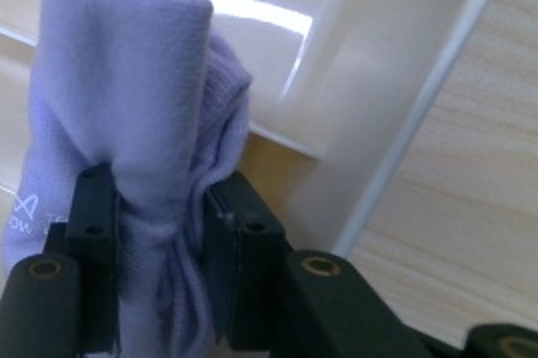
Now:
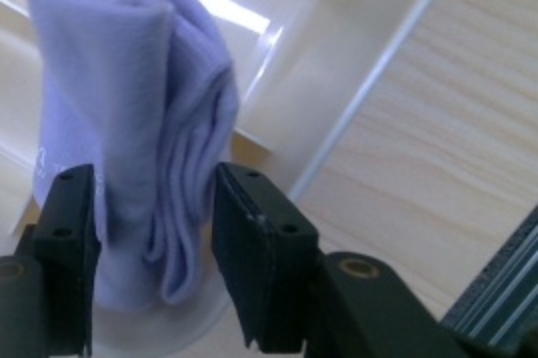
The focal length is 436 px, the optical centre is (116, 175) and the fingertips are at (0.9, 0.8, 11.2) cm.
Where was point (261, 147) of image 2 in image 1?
[305, 154]
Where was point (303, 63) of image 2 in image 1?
[347, 46]
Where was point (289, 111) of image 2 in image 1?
[335, 108]
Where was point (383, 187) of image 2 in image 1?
[477, 193]
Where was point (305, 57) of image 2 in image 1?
[349, 38]
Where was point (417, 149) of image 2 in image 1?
[518, 141]
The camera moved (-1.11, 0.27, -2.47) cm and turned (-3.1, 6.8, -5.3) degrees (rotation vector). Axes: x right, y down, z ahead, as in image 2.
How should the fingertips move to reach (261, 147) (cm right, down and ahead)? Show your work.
Same point in image 1: (305, 154)
Lens distortion: small, but there's too little parallax to triangulate reliably
Estimated depth ~ 13.6 cm
Right of the camera = (x - centre x) * depth / focal length = (261 - 116) * 13.6 / 436 = 4.5 cm
Down from the camera = (y - centre y) * depth / focal length = (147 - 175) * 13.6 / 436 = -0.9 cm
Offset = (right, down, depth) - fingertips = (4.5, -0.9, 13.6) - (0.9, 0.8, 11.2) = (3.6, -1.7, 2.4) cm
Between the fingers? no
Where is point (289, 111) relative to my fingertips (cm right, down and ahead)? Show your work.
Same point in image 1: (335, 108)
Lens distortion: small
Corrected for the turn = (335, 108) rotated by (3.1, -6.8, 5.3) degrees = (281, 105)
Disparity in x = 281 - 289 = -8 px, too small to triangulate
Estimated depth ~ 13.1 cm
Right of the camera = (x - centre x) * depth / focal length = (289 - 116) * 13.1 / 436 = 5.2 cm
Down from the camera = (y - centre y) * depth / focal length = (111 - 175) * 13.1 / 436 = -1.9 cm
Offset = (right, down, depth) - fingertips = (5.2, -1.9, 13.1) - (0.9, 0.8, 11.2) = (4.3, -2.7, 1.9) cm
Between the fingers? no
